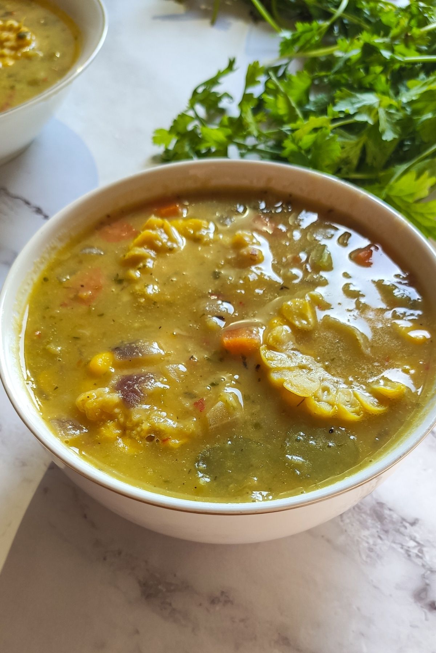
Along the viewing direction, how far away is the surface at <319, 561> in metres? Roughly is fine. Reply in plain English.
About 0.33 m.
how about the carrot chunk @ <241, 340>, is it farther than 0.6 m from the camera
no
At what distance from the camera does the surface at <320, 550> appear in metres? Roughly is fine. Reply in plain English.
That's 0.33 m.
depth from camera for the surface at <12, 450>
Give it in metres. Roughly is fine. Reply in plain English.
The surface at <12, 450> sits about 0.36 m away.
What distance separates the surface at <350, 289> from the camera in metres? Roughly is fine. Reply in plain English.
0.36 m, roughly.
